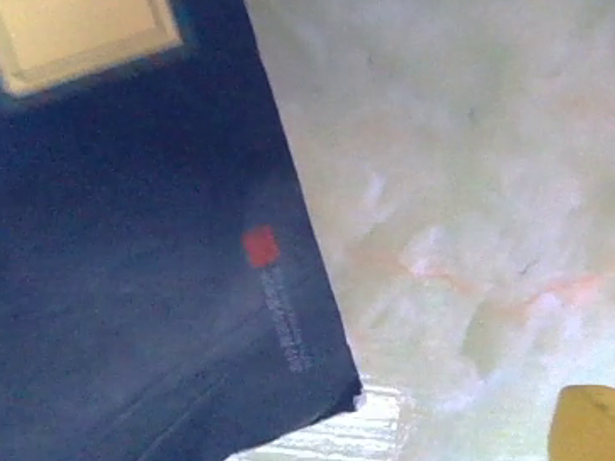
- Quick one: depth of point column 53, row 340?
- 120 millimetres
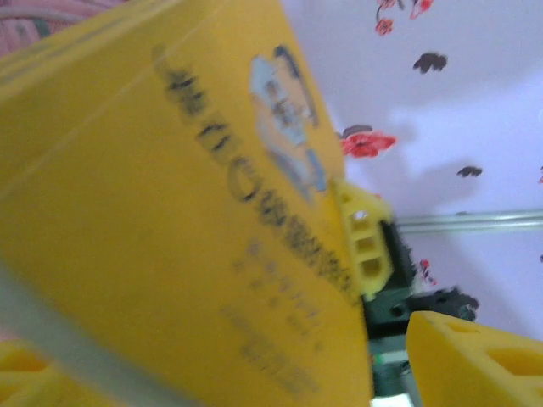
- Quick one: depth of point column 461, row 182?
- 653 millimetres
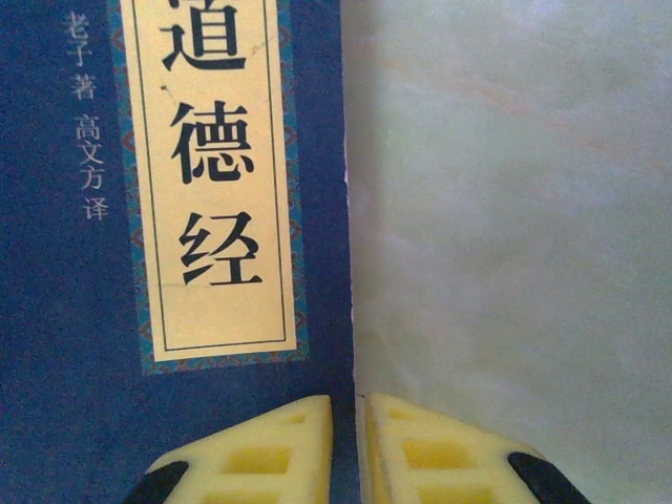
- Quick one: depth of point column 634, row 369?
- 78 millimetres
